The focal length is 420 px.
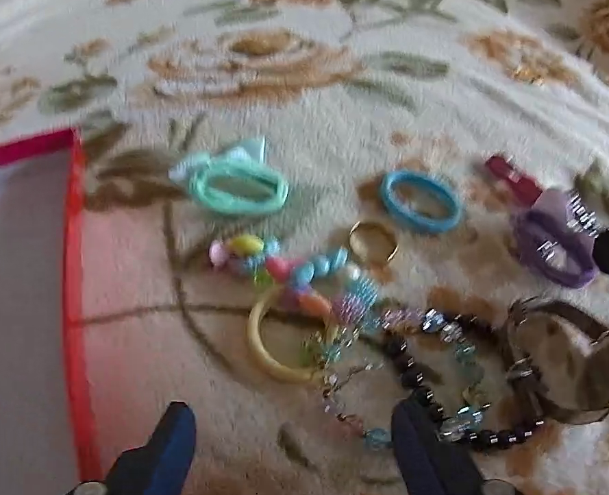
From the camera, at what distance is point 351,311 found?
16.4 centimetres

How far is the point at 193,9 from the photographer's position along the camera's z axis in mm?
336

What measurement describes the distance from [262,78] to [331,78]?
46 millimetres

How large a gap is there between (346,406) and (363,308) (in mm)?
42

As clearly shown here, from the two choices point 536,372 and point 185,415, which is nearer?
point 185,415

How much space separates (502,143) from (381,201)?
10.8 centimetres

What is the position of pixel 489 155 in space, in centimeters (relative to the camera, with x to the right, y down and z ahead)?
(11.2, -5.8, 23.7)

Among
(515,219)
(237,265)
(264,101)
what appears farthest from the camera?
(264,101)

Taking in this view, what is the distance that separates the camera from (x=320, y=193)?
8.13 inches

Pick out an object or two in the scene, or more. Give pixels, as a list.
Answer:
- beaded bracelets (431,374)

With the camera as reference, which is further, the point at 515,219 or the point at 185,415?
the point at 515,219

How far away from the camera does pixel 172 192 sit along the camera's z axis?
0.21 metres

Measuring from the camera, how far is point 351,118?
243mm

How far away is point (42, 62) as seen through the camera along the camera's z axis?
28.3cm

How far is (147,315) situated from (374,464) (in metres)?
0.10

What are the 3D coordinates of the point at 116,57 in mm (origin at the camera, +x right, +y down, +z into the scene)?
(-141, -150, 280)

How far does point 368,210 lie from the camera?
202 millimetres

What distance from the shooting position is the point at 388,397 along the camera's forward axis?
0.470 ft
